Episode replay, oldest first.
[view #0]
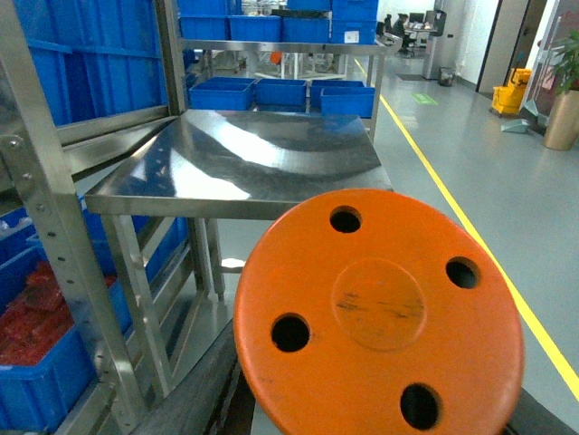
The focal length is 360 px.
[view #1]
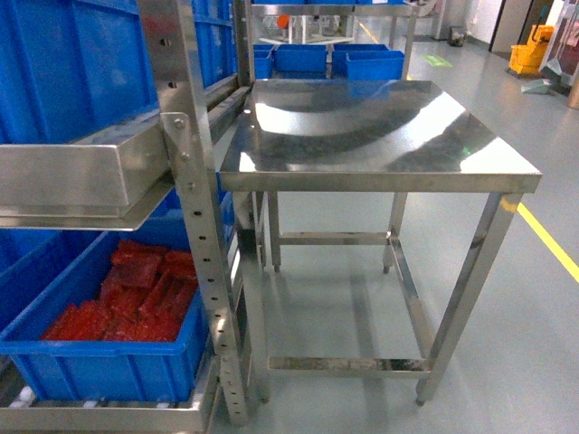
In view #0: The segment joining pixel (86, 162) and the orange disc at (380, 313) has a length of 28 inches.
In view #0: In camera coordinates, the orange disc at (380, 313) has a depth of 3 inches.
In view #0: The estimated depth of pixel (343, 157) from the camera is 33 inches.
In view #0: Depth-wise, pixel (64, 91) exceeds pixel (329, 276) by 27 inches.
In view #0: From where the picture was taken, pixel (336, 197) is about 3 inches away.
